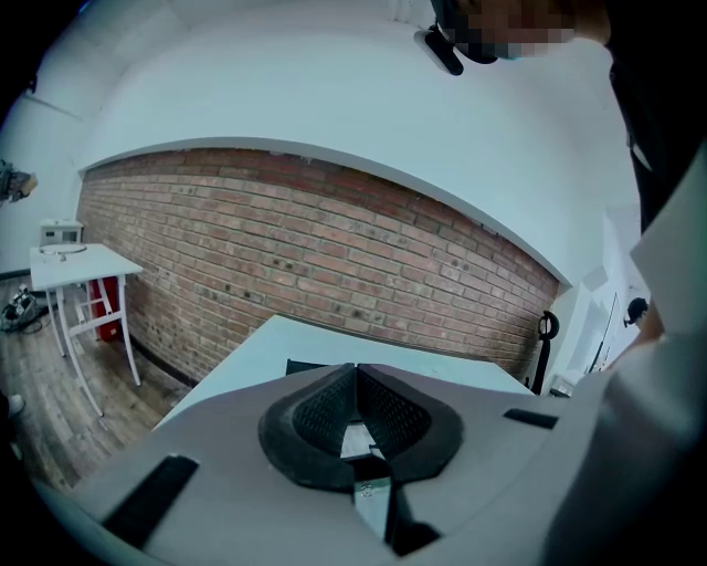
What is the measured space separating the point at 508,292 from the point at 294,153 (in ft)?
4.20

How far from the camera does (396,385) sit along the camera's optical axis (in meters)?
0.08

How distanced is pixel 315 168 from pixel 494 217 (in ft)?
2.55

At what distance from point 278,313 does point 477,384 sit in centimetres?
87.1

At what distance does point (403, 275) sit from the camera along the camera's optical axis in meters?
0.70

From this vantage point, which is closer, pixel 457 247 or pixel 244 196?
pixel 244 196

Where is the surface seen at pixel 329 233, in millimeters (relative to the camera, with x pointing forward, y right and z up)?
(654, -103, 198)

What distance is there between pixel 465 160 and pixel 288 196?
2.416 ft

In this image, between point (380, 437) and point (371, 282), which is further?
point (371, 282)

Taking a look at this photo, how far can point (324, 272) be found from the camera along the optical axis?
0.68 m

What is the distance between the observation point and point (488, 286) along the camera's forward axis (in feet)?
2.44

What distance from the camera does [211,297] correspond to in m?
0.65

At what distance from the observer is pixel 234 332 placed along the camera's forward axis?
0.68 m

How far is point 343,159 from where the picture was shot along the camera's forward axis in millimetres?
529

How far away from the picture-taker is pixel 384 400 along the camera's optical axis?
0.248 ft

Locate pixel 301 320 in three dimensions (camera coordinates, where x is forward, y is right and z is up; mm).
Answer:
(682, -230, -159)

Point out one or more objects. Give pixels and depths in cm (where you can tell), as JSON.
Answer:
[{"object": "brick wall", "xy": [331, 264], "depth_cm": 67.3}, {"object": "small white side table", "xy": [76, 260]}]

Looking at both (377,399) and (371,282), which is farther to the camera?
(371,282)
